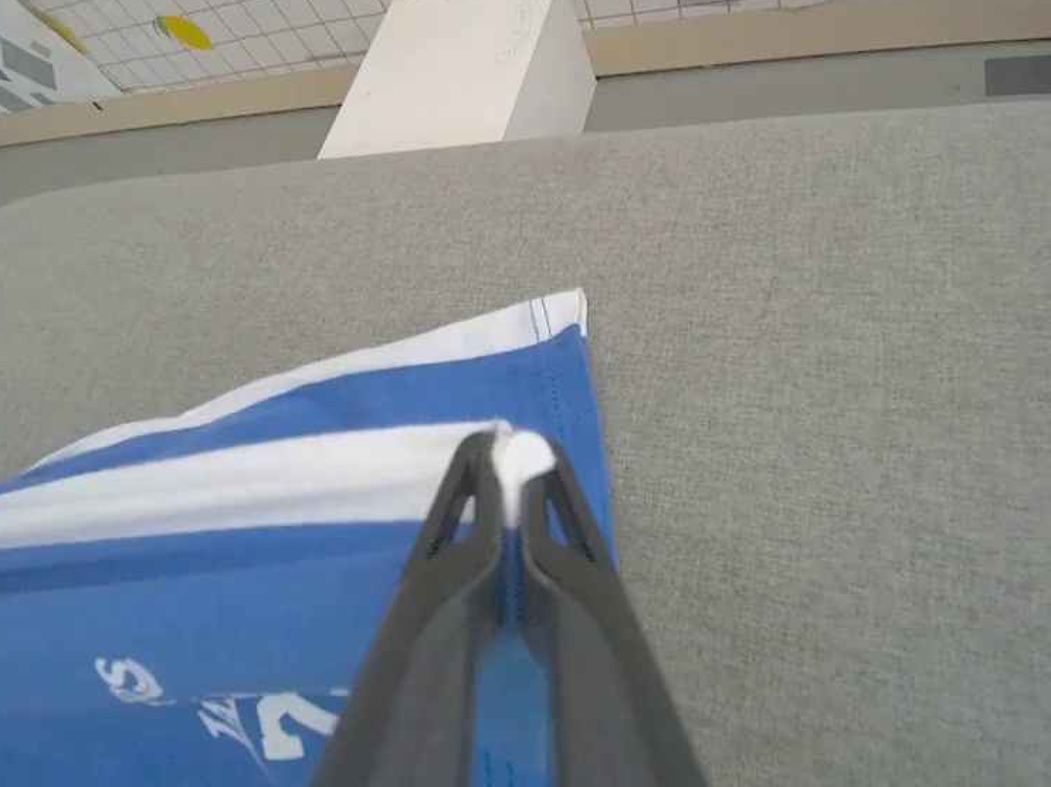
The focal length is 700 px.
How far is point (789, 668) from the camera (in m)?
0.174
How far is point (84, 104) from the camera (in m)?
1.186
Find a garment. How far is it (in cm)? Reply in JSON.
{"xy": [13, 682], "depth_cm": 16.6}
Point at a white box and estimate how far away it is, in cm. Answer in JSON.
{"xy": [474, 75], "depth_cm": 69.8}
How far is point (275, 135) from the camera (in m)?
1.049
